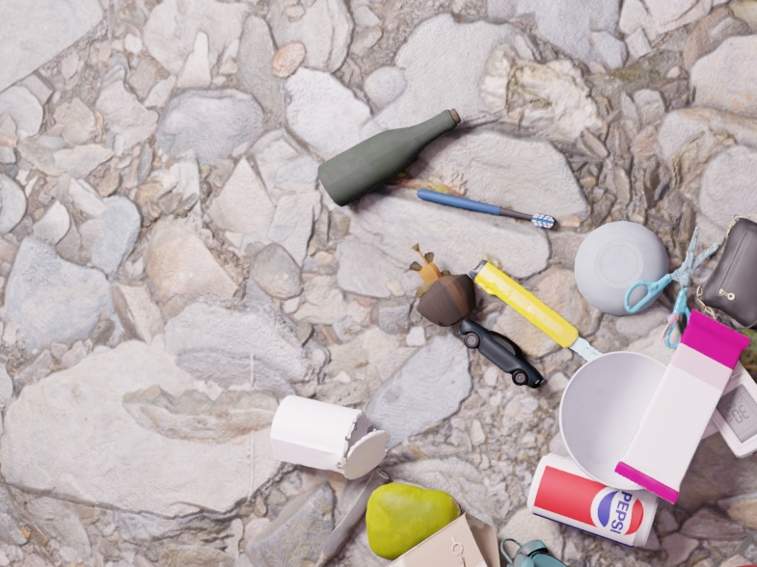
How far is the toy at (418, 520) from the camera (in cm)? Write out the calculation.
Edge pixels: (365, 513), (460, 513)
Actual span ≈ 10.8 cm
Apparent span = 460 − 365 = 95 px
Focal length ≈ 880 px
Distance from the camera = focal length × actual span / apparent span = 880 × 10.8 / 95 = 100.0 cm
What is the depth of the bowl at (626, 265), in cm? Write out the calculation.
Edge pixels: (651, 230), (585, 299)
Actual span ≈ 10.5 cm
Apparent span = √((651 − 585)² + (299 − 230)²) = 95 px
Distance from the camera = focal length × actual span / apparent span = 880 × 10.5 / 95 = 97.3 cm
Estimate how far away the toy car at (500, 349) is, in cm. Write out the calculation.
Edge pixels: (460, 321), (542, 384)
Actual span ≈ 11.6 cm
Apparent span = √((542 − 460)² + (384 − 321)²) = 103 px
Distance from the camera = focal length × actual span / apparent span = 880 × 11.6 / 103 = 99.1 cm
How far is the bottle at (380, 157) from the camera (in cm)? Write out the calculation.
Edge pixels: (324, 189), (458, 116)
Actual span ≈ 17.7 cm
Apparent span = √((458 − 324)² + (189 − 116)²) = 153 px
Distance from the camera = focal length × actual span / apparent span = 880 × 17.7 / 153 = 101.8 cm
